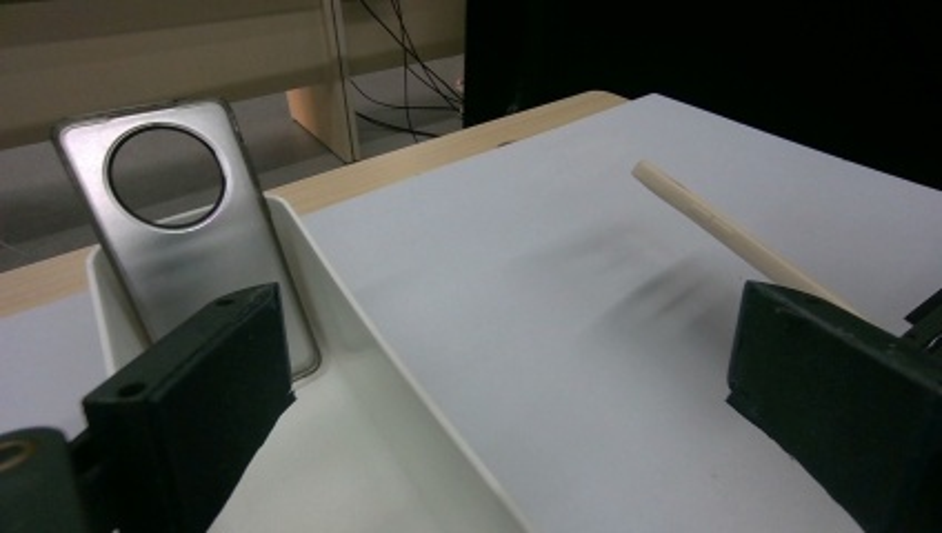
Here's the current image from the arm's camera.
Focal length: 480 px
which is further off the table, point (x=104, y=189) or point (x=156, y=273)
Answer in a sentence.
Of point (x=104, y=189) and point (x=156, y=273), point (x=104, y=189) is higher.

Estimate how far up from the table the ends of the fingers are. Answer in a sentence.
To bring its tips level with the table, the hand must descend 0.164 meters.

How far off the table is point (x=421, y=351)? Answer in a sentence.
Measured up from the table, point (x=421, y=351) is at 0.000 meters.

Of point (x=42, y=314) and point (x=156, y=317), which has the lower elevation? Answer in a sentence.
The one that's lower is point (x=42, y=314).

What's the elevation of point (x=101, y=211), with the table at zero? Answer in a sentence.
Point (x=101, y=211) is 0.112 meters above the table.

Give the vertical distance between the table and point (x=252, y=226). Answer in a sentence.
Measured up from the table, point (x=252, y=226) is at 0.086 meters.

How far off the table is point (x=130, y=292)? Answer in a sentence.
Measured up from the table, point (x=130, y=292) is at 0.076 meters.

